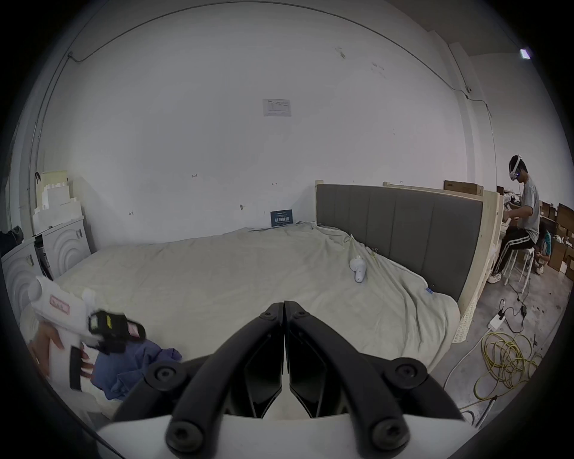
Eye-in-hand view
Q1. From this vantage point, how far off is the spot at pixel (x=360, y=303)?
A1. Around 43.1 centimeters

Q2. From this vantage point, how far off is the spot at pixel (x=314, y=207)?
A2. Around 141.3 centimeters

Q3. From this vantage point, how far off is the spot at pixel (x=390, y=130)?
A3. Around 141.6 centimeters

